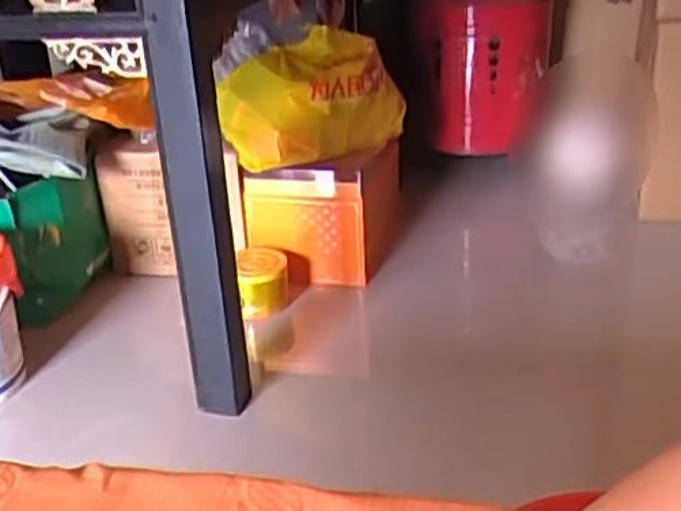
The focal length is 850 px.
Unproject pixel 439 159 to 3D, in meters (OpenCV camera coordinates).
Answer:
(0.271, -0.262, 2.331)

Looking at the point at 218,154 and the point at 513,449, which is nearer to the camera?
the point at 218,154

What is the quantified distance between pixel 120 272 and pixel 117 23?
2.842 ft

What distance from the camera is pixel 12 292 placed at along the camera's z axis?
1486 mm

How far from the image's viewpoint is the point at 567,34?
2361 millimetres

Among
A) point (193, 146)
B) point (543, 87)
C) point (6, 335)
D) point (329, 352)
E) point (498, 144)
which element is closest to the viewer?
point (193, 146)

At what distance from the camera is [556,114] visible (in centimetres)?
220.0

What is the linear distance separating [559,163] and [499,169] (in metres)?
0.174

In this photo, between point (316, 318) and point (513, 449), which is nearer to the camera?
point (316, 318)

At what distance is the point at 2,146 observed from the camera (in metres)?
1.645

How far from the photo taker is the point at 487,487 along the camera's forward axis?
228.8cm

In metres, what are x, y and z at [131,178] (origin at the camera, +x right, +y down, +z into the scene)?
(-0.454, -0.166, 1.817)

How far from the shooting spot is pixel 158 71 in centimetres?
122.6

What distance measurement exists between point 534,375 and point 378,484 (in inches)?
20.14

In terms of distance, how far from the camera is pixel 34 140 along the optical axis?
5.381 feet

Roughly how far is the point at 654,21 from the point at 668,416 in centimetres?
97.5

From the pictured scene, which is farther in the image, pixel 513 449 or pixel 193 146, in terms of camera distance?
pixel 513 449

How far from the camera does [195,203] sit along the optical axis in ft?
4.328

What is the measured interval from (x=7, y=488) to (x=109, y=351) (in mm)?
1401

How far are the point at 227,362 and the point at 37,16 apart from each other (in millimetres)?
625

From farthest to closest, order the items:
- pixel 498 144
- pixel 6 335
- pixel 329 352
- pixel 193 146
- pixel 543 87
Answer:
1. pixel 498 144
2. pixel 543 87
3. pixel 329 352
4. pixel 6 335
5. pixel 193 146

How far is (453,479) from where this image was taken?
2300 millimetres

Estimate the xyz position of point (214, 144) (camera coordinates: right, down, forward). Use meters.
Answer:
(-0.202, -0.177, 1.348)
